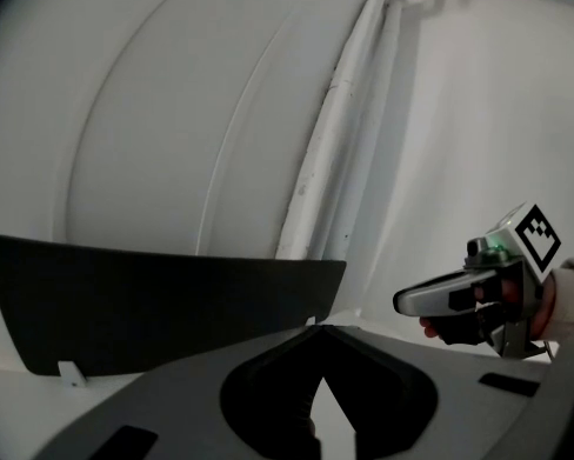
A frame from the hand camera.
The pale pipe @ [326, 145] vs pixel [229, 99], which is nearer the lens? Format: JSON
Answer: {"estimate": "pixel [229, 99]"}
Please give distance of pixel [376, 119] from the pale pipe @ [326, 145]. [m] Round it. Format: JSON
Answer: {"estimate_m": 0.36}
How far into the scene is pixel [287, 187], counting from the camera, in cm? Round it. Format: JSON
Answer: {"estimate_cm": 53}
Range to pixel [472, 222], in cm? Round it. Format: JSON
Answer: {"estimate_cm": 49}
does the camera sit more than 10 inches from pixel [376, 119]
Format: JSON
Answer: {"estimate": true}
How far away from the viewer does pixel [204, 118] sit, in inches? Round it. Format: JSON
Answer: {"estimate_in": 13}
